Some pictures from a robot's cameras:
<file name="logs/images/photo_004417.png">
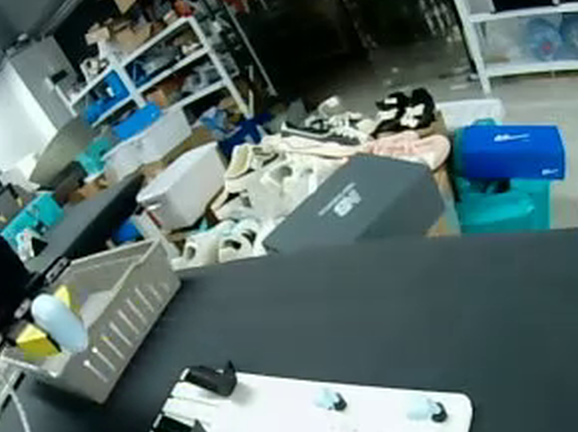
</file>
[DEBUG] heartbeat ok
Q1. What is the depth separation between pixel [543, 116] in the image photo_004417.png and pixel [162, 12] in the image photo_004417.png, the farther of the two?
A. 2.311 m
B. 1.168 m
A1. B.

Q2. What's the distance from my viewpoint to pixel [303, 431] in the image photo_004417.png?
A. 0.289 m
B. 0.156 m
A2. A.

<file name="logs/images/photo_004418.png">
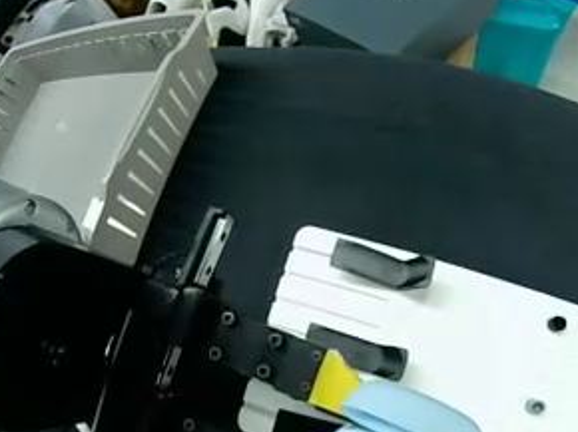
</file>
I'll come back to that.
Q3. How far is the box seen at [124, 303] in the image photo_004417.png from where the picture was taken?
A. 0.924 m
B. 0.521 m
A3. B.

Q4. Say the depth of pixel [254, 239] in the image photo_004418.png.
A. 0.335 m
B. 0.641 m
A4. A.

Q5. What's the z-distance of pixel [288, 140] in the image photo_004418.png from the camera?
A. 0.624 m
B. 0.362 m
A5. B.

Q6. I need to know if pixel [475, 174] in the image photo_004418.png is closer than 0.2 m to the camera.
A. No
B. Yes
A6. A.

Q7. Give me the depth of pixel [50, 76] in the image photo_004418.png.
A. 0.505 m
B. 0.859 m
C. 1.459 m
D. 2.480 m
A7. A.

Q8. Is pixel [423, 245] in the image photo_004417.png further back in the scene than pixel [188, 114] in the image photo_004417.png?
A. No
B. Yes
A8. A.

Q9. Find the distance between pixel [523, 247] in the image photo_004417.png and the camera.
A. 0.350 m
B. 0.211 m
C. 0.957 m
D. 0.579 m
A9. A.

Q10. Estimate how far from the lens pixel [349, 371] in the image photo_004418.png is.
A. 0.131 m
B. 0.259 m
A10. A.

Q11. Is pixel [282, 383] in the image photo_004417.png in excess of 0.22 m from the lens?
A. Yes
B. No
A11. A.

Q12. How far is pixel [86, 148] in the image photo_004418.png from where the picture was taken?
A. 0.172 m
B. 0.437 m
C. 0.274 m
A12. B.

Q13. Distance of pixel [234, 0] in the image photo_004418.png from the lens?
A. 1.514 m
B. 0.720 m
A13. B.

